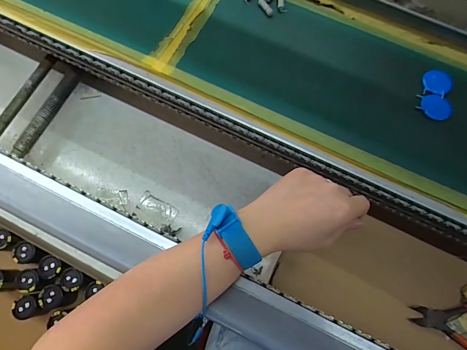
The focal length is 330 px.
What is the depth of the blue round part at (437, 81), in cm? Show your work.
Endpoints: (422, 83), (453, 83)
True size ≈ 3.5 cm
Size in pixels = 453 - 422 = 31 px
Distance from the camera = focal length · true size / size in pixels = 330 · 3.5 / 31 = 37.3 cm
